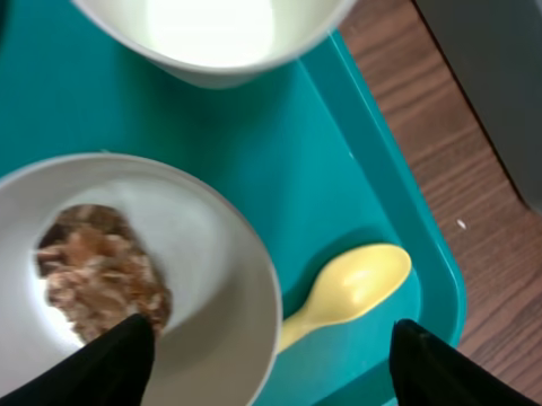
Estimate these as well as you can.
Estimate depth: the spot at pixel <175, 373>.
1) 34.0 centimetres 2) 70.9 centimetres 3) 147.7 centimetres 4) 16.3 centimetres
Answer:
4
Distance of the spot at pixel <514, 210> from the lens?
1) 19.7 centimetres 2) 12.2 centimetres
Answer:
1
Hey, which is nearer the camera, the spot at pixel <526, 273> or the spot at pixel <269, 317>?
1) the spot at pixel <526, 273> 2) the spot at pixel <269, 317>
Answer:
2
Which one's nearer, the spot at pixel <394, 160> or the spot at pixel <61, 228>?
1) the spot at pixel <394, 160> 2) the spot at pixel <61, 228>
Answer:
2
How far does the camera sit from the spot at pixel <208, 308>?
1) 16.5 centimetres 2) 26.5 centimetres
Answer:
1
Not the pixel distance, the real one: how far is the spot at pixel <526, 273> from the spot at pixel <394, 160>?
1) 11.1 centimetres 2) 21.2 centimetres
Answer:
1
